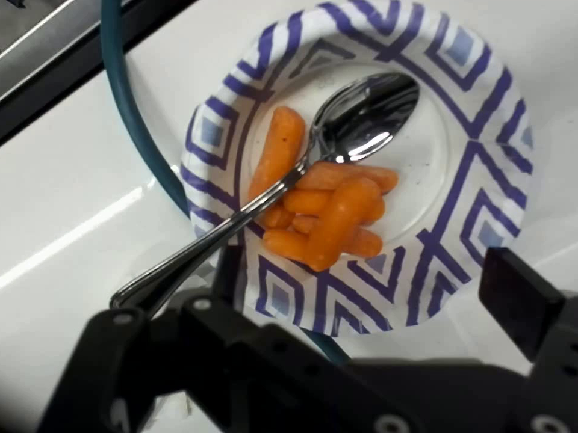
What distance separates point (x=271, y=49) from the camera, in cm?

16.5 cm

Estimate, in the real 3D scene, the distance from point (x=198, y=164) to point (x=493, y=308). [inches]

4.9 in

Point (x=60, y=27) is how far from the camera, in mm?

239 mm

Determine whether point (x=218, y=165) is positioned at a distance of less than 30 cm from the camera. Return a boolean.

true

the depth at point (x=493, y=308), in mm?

153 mm

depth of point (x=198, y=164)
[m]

0.183 m

